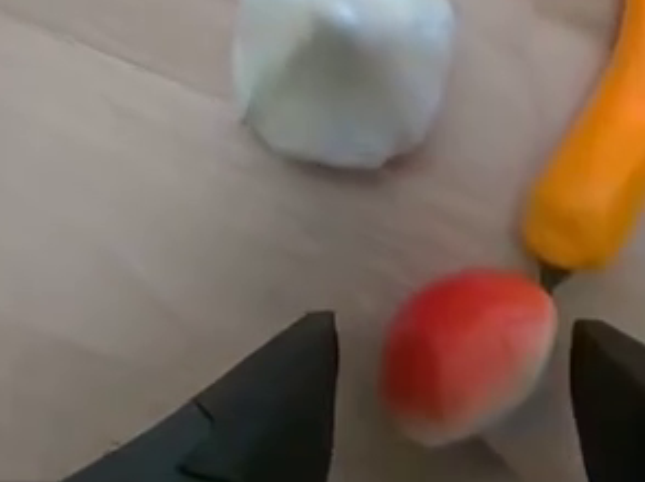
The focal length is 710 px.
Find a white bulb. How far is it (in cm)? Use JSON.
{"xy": [343, 29], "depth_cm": 9.9}
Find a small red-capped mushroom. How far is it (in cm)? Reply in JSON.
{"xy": [470, 336], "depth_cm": 10.1}
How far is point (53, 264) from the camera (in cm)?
11.8
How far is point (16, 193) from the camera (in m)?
0.119
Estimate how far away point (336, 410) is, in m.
0.118
